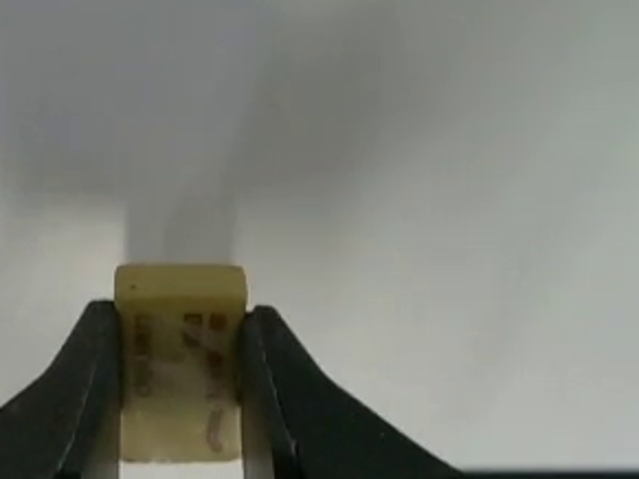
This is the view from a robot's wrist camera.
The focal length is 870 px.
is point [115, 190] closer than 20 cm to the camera Yes.
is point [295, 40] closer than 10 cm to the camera No.
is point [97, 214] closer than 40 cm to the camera Yes.
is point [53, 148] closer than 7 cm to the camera No.
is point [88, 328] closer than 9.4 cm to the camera No.
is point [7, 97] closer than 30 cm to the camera Yes.
